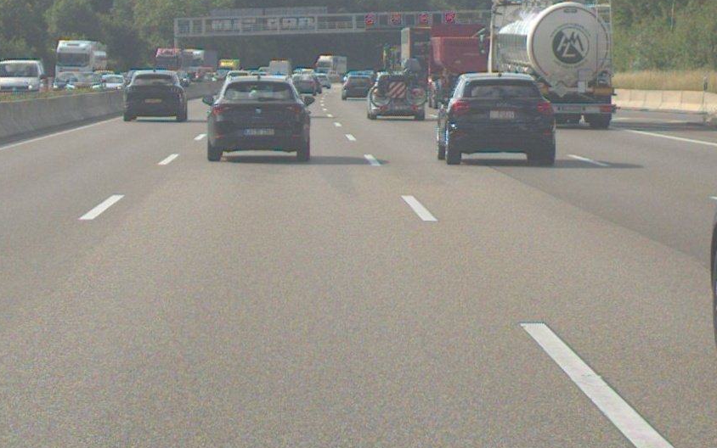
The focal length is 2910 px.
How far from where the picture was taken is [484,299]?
19327 mm

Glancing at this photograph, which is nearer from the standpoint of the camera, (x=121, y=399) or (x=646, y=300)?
(x=121, y=399)

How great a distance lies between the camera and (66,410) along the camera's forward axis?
513 inches

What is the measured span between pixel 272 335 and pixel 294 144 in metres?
31.1

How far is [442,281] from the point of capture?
2102 centimetres

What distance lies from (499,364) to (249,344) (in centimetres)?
174

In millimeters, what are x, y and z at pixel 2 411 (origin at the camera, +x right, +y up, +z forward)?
(-1589, -831, 13014)

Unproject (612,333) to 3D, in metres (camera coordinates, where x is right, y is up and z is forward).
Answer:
(1.48, -0.63, 17.00)

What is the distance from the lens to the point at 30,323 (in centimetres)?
1726

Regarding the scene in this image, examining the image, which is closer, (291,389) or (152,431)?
(152,431)

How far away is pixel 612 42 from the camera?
256 feet

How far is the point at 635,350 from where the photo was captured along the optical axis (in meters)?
15.9

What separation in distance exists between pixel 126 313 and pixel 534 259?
19.5ft

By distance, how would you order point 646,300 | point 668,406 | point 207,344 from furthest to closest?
point 646,300 > point 207,344 > point 668,406

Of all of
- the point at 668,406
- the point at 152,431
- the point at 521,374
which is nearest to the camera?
the point at 152,431

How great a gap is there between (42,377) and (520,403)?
2.55 m

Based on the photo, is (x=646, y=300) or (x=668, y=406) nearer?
(x=668, y=406)

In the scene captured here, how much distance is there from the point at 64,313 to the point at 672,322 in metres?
3.76

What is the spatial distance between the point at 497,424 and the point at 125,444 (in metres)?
1.70

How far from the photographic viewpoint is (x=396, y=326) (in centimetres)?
1731

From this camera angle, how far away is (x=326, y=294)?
64.4 ft

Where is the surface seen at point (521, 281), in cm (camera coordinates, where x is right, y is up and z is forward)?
(117, -41, 2099)

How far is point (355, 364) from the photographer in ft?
49.8
